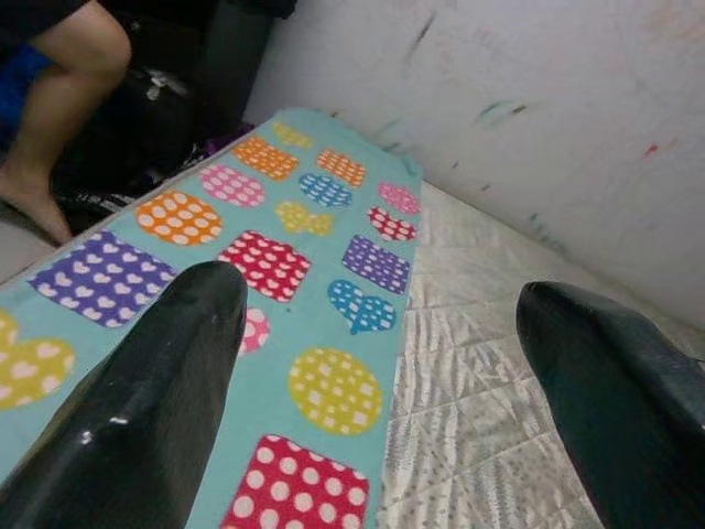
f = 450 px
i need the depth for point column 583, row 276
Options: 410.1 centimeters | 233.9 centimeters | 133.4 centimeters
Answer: 133.4 centimeters
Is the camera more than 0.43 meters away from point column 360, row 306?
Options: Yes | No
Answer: Yes
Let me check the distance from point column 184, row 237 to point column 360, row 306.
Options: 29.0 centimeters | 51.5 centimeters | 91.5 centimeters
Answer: 29.0 centimeters
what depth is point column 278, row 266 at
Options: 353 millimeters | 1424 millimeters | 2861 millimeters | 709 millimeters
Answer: 709 millimeters
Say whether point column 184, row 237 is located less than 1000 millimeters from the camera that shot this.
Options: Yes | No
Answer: Yes
